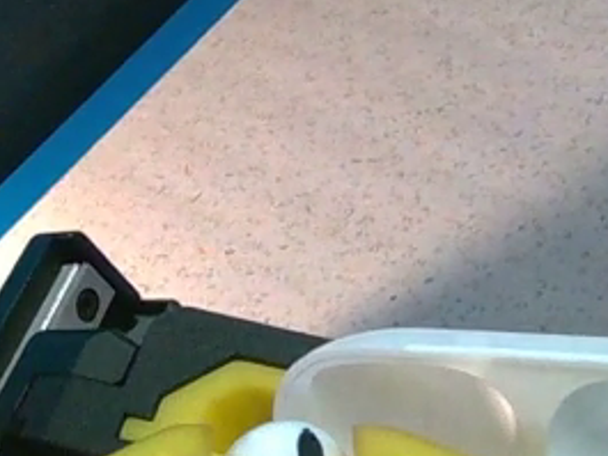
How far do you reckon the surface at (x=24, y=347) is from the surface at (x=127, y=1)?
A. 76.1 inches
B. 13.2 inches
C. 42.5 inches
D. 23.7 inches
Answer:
D
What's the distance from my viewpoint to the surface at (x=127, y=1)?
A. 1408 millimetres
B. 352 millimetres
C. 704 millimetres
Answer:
C
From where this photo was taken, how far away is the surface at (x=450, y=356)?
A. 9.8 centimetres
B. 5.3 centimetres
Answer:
A
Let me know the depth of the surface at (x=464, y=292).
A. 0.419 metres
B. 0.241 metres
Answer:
A
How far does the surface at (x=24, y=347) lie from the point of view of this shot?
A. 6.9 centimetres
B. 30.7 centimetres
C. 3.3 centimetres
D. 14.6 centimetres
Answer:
D
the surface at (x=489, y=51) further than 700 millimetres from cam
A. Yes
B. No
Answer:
B
